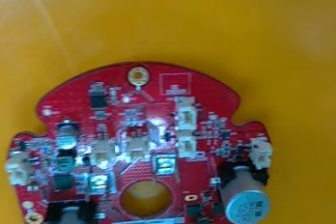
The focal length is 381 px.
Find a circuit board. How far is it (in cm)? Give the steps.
Pixel: (144, 166)
Edge pixels: (6, 156), (268, 178)
Size in pixels = sqrt((268 - 6)**2 + (178 - 156)**2) = 263 px
Actual size ~ 8.9 cm
Distance = focal length * actual size / size in pixels = 381 * 8.9 / 263 = 12.9 cm
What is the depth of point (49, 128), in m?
0.122
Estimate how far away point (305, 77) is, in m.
0.142
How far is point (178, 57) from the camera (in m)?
0.133
